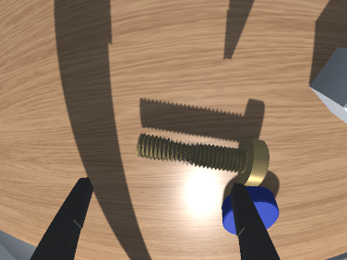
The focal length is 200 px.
What is the current distance between the fingertips and the cylinder? In m, please. A rough figure will do.
Answer:
0.11 m.
What is the current distance between the fingertips and the bolt? In m, please. A rough figure will do.
Answer:
0.05 m.
